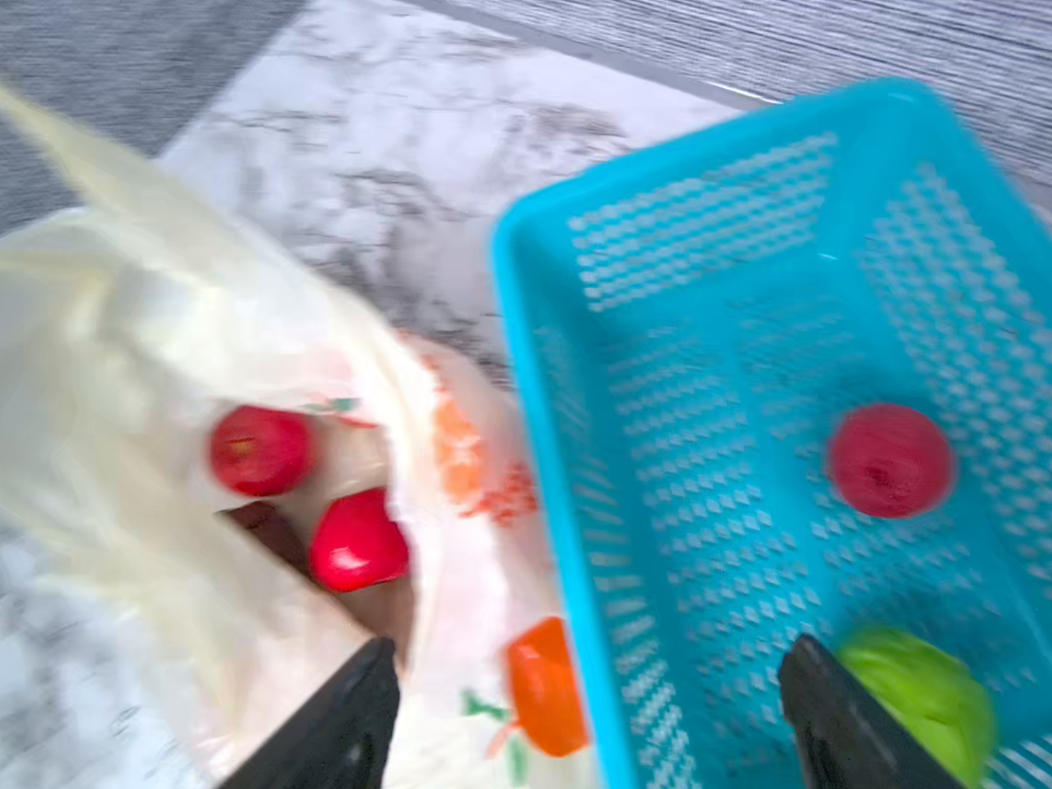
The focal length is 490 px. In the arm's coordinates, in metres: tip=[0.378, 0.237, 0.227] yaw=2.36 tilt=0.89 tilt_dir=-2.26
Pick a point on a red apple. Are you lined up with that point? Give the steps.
Red apple: pixel (890, 461)
Going straight down, the gripper lands at: (627, 655)
Error right in the image ≈ 0.139 m
Error up in the image ≈ 0.087 m
Image right, in the arm's axes = (cos(yaw), sin(yaw)) = (cos(2.36), sin(2.36)) = (-0.710, 0.704)
Image up, in the arm's axes = (-sin(yaw), cos(yaw)) = (-0.704, -0.710)
Move = error right × image right + error up × image up = 0.139 × (-0.710, 0.704) + 0.087 × (-0.704, -0.710) = (-0.160, 0.036) m
Target = tip + move = (0.378, 0.237) + (-0.160, 0.036) = (0.218, 0.273) m
Length of the move = √((-0.160)² + 0.036²) = 0.164 m
Lined up (within 0.02 m)? 0.164 ≥ 0.02, so no
